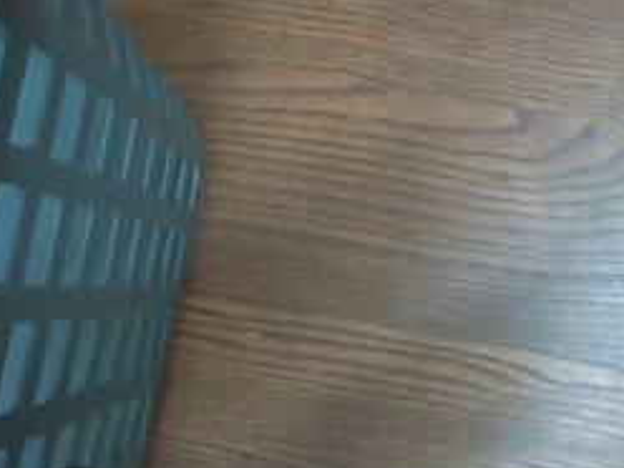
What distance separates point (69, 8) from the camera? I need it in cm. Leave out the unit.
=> 24.5
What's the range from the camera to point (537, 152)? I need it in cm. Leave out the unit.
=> 41.0
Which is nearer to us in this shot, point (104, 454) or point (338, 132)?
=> point (104, 454)
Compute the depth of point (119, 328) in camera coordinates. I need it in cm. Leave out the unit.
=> 32.7
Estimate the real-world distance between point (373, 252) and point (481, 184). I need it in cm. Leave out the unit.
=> 6.5
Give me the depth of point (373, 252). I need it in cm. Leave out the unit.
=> 42.2
